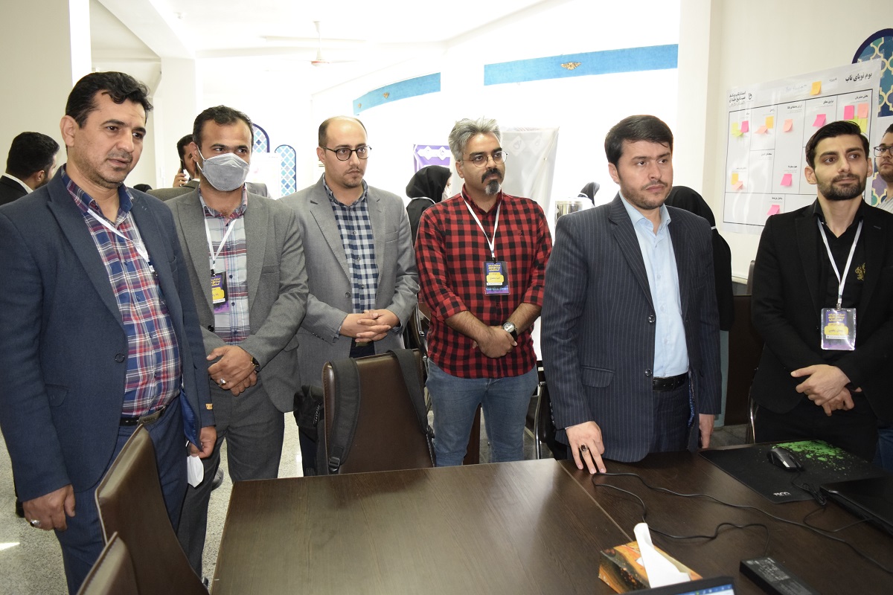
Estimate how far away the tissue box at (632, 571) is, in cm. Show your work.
Endpoints: (601, 553), (701, 577)
Physical size ≈ 19.3 cm
Size in pixels = √((701 − 601)² + (577 − 553)²) = 103 px
Focal length ≈ 670 px
Depth = focal length × physical size ÷ size in pixels = 670 × 19.3 ÷ 103 = 125.5 cm
